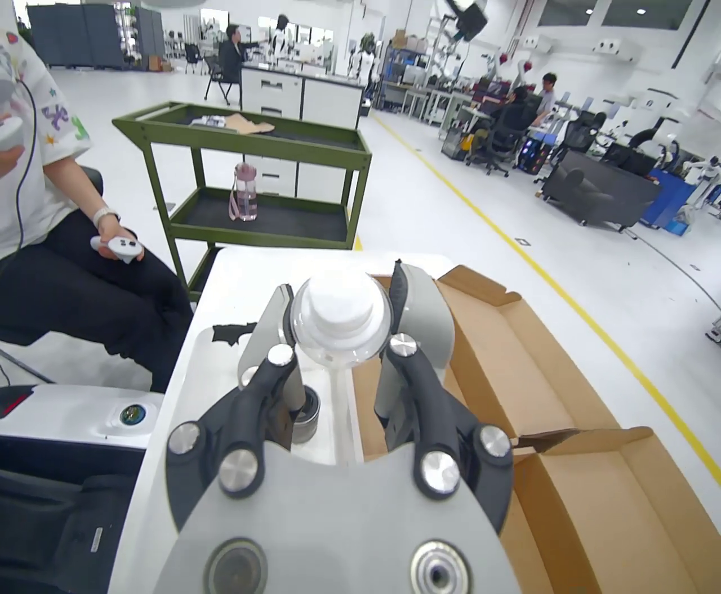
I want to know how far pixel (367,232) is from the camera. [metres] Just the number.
1.901
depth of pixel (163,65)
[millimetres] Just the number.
4294
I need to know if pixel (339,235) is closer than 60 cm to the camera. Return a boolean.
false
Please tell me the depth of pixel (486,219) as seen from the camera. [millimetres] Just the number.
2393
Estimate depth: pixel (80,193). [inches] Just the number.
23.1
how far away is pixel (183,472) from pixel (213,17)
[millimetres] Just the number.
6498
